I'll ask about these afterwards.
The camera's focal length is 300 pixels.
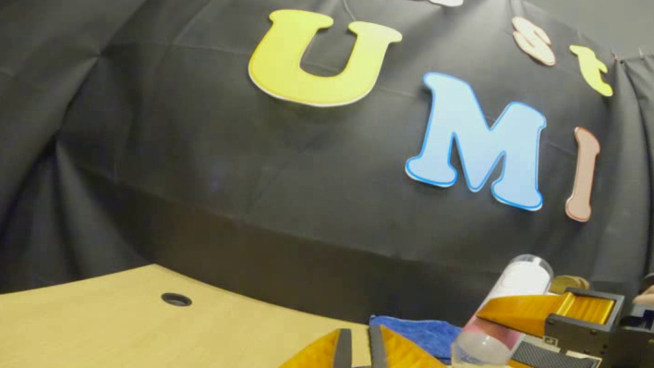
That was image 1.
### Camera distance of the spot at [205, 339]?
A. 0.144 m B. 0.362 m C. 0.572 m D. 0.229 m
B. 0.362 m

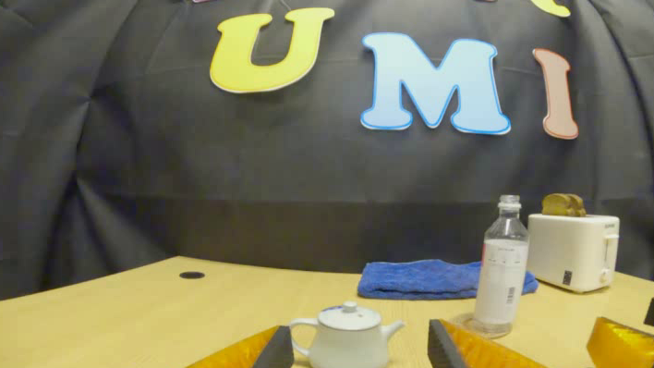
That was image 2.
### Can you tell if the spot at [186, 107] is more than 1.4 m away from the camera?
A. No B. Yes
A. No

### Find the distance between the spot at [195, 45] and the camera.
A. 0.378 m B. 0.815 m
B. 0.815 m

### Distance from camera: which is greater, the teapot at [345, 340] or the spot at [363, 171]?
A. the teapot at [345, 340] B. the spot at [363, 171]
B. the spot at [363, 171]

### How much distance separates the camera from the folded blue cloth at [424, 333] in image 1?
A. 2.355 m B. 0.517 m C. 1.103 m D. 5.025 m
B. 0.517 m

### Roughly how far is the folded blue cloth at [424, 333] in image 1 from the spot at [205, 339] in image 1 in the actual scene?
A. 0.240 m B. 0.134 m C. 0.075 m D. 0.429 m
D. 0.429 m

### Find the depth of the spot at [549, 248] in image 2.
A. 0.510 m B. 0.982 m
A. 0.510 m

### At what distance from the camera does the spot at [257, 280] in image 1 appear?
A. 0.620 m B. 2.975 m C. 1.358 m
A. 0.620 m

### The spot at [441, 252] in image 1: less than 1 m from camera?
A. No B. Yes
B. Yes

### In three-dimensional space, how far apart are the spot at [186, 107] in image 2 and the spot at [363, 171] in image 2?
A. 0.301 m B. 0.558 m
B. 0.558 m

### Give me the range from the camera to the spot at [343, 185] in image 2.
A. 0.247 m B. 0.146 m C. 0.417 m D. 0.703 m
D. 0.703 m

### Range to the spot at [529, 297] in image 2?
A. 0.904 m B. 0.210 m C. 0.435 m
C. 0.435 m

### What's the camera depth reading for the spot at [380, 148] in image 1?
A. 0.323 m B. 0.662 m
B. 0.662 m

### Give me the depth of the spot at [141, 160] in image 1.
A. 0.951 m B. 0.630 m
B. 0.630 m

